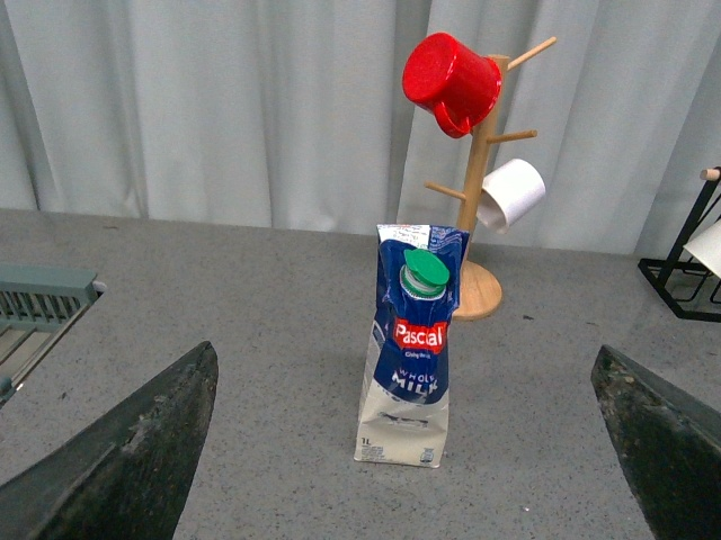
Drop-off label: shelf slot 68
Could you estimate how far the point at (604, 263) is from the camera (centimetres)? Tell me briefly.
The point at (604, 263) appears at a camera distance of 69.8cm.
What depth does the camera see the point at (214, 97) at (centimetres)? Answer in a sentence.
The picture puts the point at (214, 97) at a depth of 61.8cm.
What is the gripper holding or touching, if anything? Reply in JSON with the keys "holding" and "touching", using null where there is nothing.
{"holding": null, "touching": null}
how about the milk @ (409, 347), is it farther than 20cm from the camera
True or false?
True.
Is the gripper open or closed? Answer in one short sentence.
The gripper is open.
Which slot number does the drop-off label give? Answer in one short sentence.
The label gives shelf slot 68.
depth check: the point at (459, 512) beyond the point at (621, 205)? True or false?
False.
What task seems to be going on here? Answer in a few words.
Reaching for the Pascual carton
